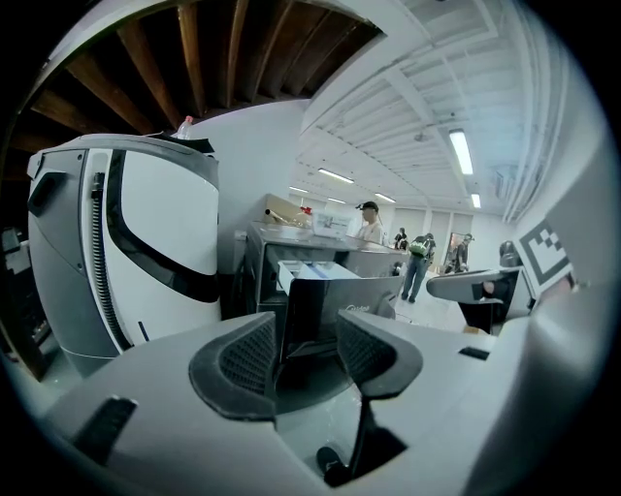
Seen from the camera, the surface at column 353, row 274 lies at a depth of 33.1cm.
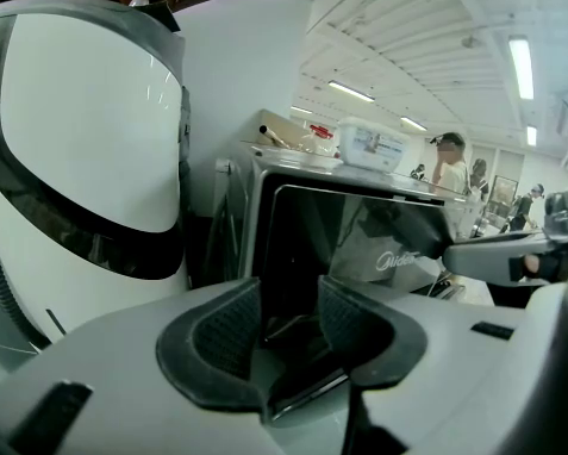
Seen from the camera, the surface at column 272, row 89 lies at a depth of 119.8cm.
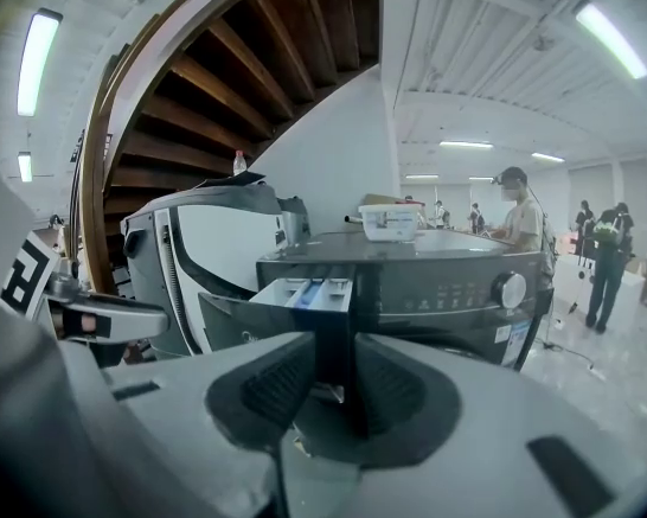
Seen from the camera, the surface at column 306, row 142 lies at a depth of 148.1cm.
